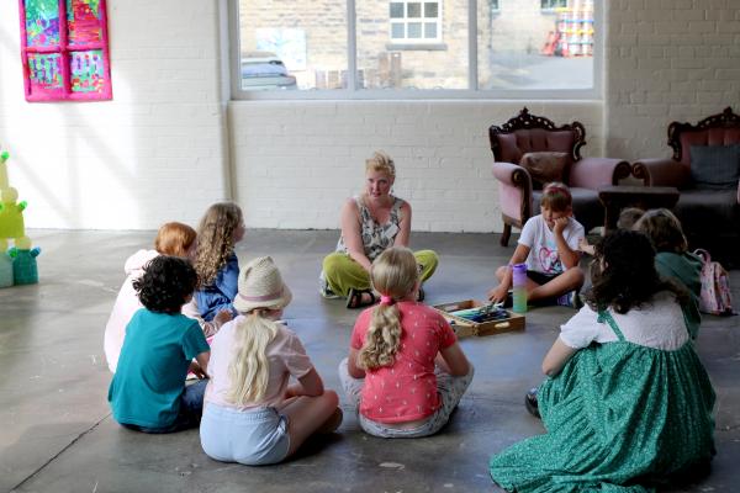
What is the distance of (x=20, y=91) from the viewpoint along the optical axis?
31.9 ft

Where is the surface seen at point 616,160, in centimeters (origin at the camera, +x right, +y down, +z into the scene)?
(189, -66, 800)

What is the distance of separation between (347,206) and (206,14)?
3.55 metres

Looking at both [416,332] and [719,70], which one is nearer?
[416,332]

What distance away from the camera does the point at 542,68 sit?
893 cm

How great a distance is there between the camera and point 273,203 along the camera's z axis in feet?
30.9

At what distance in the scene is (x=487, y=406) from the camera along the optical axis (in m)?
4.52

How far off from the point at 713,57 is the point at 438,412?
5.38m

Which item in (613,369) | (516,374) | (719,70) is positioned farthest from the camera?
(719,70)

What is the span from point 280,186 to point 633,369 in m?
6.09

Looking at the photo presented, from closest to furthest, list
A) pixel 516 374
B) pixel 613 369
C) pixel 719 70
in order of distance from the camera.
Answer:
pixel 613 369, pixel 516 374, pixel 719 70

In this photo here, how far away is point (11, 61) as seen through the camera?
9.68m

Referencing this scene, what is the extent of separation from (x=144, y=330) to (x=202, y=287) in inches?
39.6

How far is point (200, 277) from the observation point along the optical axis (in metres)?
5.05

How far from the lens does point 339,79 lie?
30.5ft

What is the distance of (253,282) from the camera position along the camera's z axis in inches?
151

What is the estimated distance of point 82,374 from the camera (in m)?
5.16

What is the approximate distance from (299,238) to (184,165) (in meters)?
1.35

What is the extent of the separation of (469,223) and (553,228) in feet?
9.68

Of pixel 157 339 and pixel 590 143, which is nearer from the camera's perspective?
pixel 157 339

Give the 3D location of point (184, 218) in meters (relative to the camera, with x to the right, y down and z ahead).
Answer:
(-1.70, -0.25, 9.54)

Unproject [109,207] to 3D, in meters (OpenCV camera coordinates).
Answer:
(-2.43, -0.36, 9.70)

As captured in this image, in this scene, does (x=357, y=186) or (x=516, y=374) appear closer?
(x=516, y=374)
